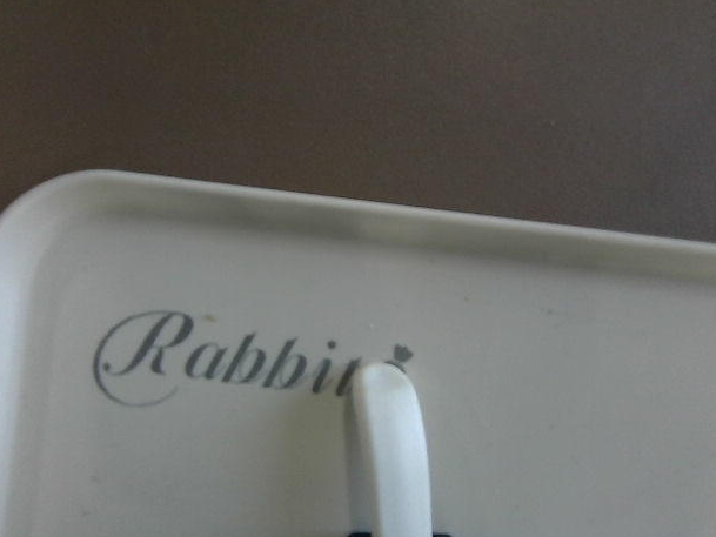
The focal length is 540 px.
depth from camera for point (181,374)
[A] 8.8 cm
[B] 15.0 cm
B

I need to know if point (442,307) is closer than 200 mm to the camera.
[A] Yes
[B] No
A

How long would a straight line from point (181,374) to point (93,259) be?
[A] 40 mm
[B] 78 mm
A

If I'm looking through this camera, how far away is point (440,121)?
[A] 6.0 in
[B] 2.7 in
A

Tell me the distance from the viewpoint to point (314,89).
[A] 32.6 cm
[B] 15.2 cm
B

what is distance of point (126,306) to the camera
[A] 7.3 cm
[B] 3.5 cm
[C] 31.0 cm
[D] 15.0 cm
D

